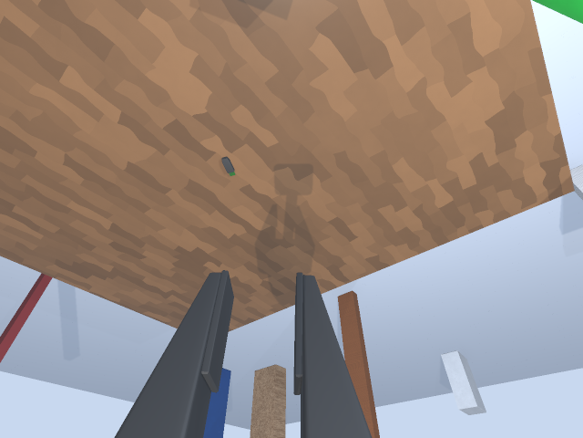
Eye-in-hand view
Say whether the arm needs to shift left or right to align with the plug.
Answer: left
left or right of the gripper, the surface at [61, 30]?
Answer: left
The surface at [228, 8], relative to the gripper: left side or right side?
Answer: left
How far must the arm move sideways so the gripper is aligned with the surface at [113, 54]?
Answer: left: 7.6 inches
